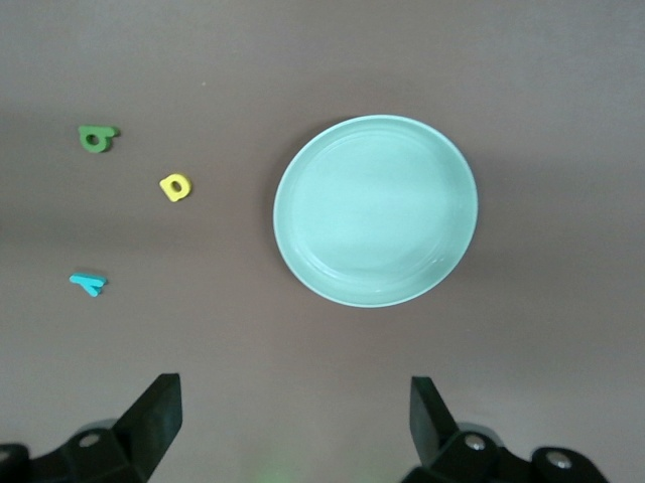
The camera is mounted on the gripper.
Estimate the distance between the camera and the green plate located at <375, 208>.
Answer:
15.6 in
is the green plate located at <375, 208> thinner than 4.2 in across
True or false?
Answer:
false
